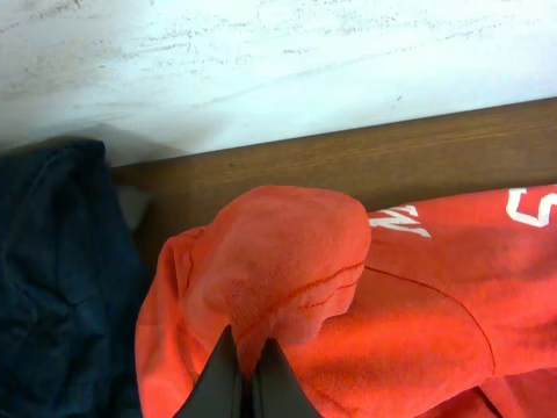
### Roughly how far is the point at (x=513, y=164) from the point at (x=93, y=332) in the actual scene? A rough figure will do.
328 mm

### Camera distance of the point at (x=547, y=231)? A rough figure will do.
Around 258 mm.

### The point at (x=93, y=332) closer than 98 mm to the lens? True or false?
false

### What distance is the point at (x=465, y=272) from the camera at? A rough figure will do.
The point at (x=465, y=272) sits about 236 mm away.

